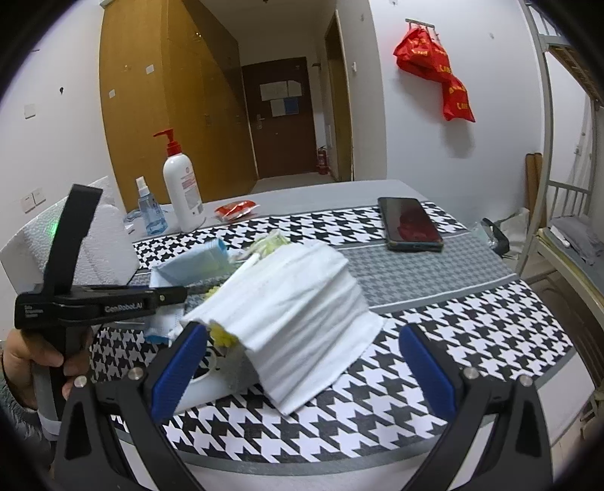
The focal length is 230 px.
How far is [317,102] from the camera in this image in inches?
122.38

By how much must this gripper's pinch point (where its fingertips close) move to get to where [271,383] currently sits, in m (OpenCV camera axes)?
(-0.018, 0.035, -0.013)

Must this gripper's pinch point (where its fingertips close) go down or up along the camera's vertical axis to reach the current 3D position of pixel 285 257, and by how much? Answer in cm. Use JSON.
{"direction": "up", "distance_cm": 3.7}

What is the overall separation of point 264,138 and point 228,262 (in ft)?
12.43

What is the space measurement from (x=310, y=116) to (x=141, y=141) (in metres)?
2.86

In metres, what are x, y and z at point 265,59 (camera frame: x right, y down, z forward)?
(-0.590, -3.144, 2.654)

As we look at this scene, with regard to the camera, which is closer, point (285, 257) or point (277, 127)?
point (285, 257)

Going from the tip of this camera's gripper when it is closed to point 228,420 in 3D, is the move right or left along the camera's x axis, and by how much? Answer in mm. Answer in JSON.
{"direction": "left", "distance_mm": 53}

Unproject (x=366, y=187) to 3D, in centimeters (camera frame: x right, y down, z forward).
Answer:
(14.2, -15.4, 48.5)

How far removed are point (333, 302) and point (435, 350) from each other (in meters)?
0.09

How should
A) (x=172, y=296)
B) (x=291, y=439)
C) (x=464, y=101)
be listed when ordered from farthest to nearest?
1. (x=464, y=101)
2. (x=172, y=296)
3. (x=291, y=439)

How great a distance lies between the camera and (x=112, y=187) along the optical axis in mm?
1205

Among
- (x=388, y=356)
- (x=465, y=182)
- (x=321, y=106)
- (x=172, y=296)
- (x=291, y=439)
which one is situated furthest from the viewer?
(x=321, y=106)

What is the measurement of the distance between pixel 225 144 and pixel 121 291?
251.6 centimetres

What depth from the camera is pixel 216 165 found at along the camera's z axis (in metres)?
1.93

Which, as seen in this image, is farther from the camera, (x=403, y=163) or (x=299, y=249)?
(x=403, y=163)

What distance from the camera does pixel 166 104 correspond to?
1.02 metres

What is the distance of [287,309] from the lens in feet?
0.41

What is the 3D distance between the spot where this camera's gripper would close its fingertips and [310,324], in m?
0.02

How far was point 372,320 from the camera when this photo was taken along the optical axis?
0.617 feet

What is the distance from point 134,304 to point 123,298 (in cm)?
1.6

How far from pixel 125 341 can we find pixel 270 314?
0.20 meters

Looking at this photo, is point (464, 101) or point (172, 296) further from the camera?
point (464, 101)

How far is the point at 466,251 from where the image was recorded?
25.0cm

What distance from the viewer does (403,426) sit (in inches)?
4.26

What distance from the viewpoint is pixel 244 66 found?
2693 millimetres

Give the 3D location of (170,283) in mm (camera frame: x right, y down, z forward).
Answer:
(-146, 29, 224)
